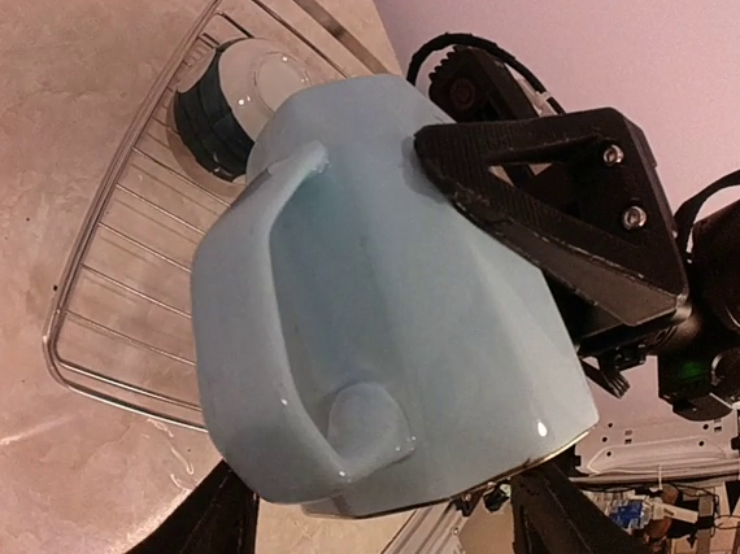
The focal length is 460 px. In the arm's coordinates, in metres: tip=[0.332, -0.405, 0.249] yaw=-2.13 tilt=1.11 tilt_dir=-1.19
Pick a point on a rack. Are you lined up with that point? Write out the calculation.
Rack: pixel (114, 282)
Spot straight below the gripper: (380, 470)
Offset right in the image ≈ 0.006 m, ignoring height (the point only appears left of the landing spot because of the viewpoint)
Offset up in the image ≈ 0.089 m
Image right, in the arm's axes = (cos(yaw), sin(yaw)) = (cos(-2.13), sin(-2.13)) = (-0.531, -0.848)
Image up, in the arm's axes = (-sin(yaw), cos(yaw)) = (0.848, -0.531)
Move = offset right × image right + offset up × image up = 0.006 × (-0.531, -0.848) + 0.089 × (0.848, -0.531) = (0.072, -0.052) m
Goal = tip + move = (0.332, -0.405) + (0.072, -0.052) = (0.404, -0.457) m
Length of the move = √(0.072² + (-0.052)²) = 0.089 m
Lined up (within 0.02 m)? 0.089 ≥ 0.02, so no
